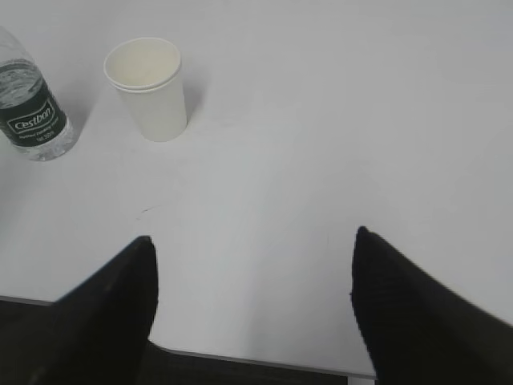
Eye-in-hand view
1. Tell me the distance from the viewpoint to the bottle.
~37.9 centimetres
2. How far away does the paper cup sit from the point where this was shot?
~41.5 centimetres
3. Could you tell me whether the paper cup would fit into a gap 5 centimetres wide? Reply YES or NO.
NO
